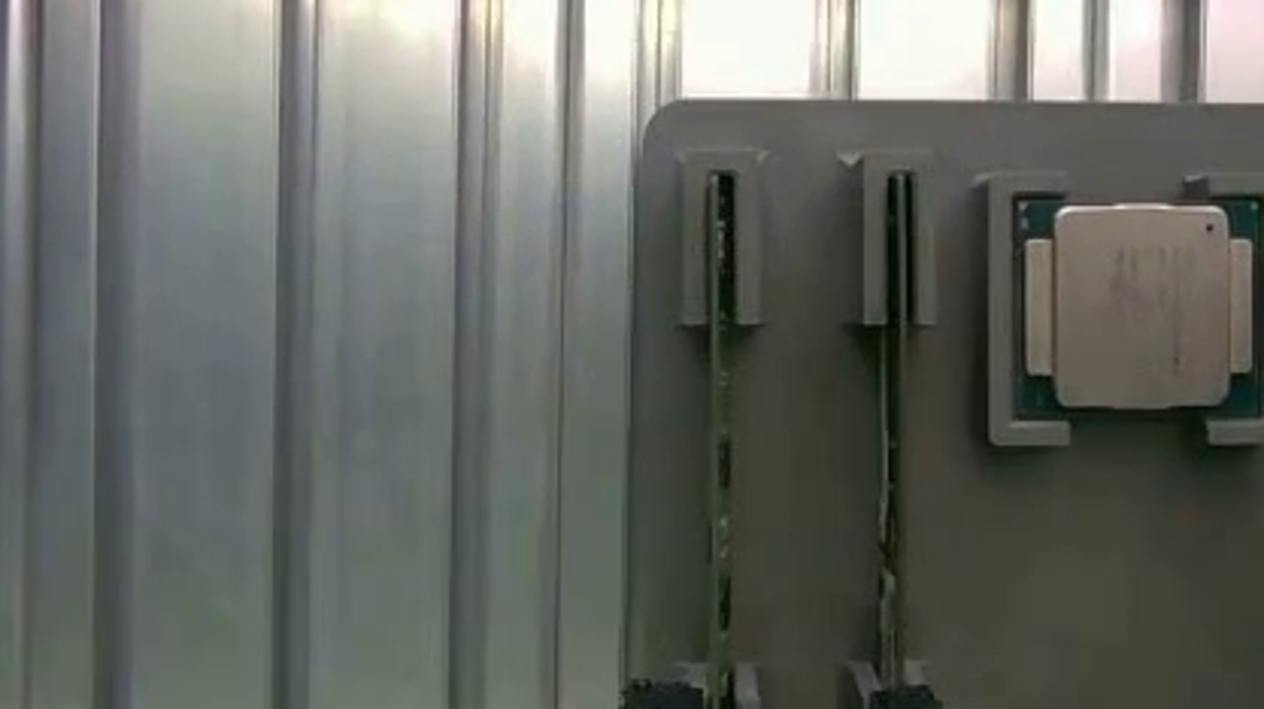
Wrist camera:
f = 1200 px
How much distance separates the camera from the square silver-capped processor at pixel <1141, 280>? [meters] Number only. 0.251
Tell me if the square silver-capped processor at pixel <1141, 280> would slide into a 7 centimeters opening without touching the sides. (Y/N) Y
